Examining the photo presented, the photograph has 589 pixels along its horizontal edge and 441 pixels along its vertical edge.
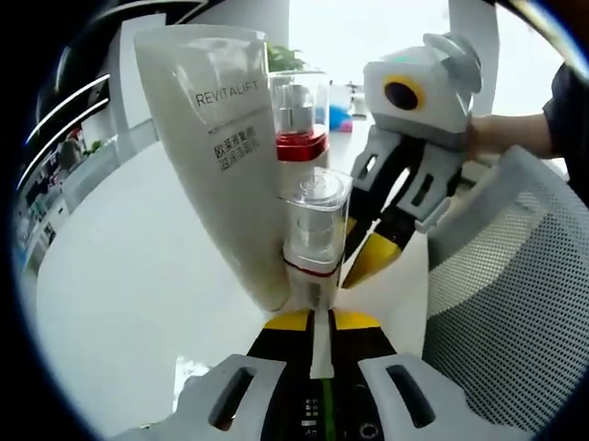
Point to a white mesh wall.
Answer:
(502, 303)

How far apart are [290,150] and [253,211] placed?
3.9cm

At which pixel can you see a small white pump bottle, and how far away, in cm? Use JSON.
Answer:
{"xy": [316, 234], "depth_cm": 7.6}

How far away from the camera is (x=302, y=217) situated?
0.237 feet

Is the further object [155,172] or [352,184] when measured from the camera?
[155,172]

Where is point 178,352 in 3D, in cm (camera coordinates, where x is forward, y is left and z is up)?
(11.5, 12.2, -11.4)

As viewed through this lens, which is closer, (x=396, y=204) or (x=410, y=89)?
(x=410, y=89)

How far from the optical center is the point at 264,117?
67 mm

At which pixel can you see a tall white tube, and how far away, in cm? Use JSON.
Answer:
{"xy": [221, 156], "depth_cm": 5.2}

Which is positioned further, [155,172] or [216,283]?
[155,172]

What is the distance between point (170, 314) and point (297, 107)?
21.0 centimetres

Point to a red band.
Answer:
(302,147)

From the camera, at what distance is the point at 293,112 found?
88 millimetres

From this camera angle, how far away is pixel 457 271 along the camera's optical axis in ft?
0.575

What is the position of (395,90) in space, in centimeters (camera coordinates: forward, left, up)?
(9.2, -5.1, 8.4)

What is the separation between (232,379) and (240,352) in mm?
100

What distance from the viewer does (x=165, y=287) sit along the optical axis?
0.537 ft

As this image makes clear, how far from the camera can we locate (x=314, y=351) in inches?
5.06

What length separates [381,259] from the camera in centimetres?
11.9

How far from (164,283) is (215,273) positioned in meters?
0.071

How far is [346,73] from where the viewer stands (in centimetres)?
158.2
